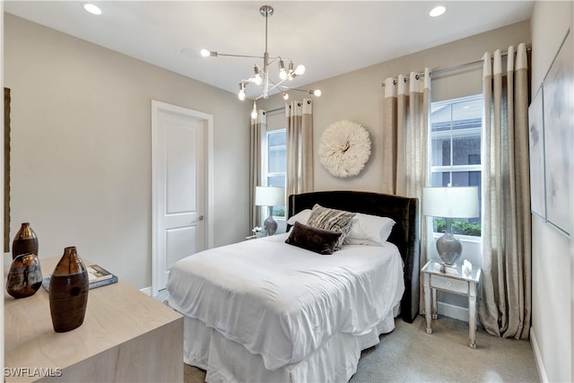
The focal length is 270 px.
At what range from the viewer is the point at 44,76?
243 cm

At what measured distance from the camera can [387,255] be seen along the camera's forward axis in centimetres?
241

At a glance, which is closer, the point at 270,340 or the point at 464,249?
the point at 270,340

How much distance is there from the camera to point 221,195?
13.1 feet

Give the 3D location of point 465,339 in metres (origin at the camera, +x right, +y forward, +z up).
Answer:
(1.53, 2.32, -1.27)

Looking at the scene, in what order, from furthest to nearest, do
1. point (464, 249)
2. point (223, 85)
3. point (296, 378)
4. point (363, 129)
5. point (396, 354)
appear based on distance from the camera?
point (223, 85) > point (363, 129) > point (464, 249) > point (396, 354) > point (296, 378)

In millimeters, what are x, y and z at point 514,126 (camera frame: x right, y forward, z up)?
(1942, 2303, 559)

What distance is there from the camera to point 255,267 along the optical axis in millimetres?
1918

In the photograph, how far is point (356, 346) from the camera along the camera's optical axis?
6.32 ft

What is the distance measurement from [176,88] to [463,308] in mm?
4041

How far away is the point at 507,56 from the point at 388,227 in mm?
1819

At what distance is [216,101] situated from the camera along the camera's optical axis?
3.89m

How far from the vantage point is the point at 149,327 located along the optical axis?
3.18 ft

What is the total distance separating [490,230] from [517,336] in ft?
2.99

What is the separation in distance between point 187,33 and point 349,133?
2.01m

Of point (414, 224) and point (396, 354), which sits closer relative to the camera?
point (396, 354)

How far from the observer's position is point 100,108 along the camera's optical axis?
9.13ft

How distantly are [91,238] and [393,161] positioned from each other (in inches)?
128

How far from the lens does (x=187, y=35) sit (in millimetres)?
2578

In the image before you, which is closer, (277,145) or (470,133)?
(470,133)

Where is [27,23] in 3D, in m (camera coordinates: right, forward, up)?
(-2.25, 2.34, 1.45)

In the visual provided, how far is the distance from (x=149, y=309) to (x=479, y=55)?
10.8 feet

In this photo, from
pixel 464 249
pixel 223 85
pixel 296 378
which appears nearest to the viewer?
pixel 296 378
